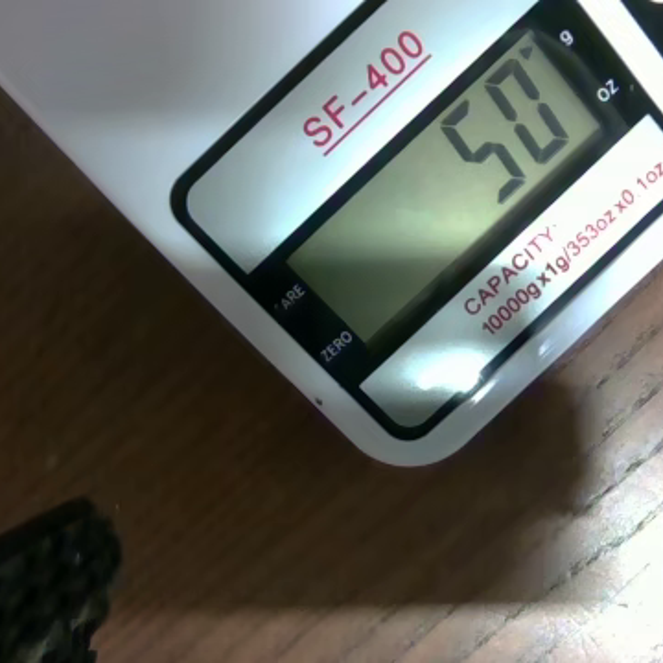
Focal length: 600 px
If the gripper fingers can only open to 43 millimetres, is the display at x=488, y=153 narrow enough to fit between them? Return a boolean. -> true
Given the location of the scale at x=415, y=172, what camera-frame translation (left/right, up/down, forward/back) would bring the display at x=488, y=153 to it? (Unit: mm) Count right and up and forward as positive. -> [-12, -3, -1]
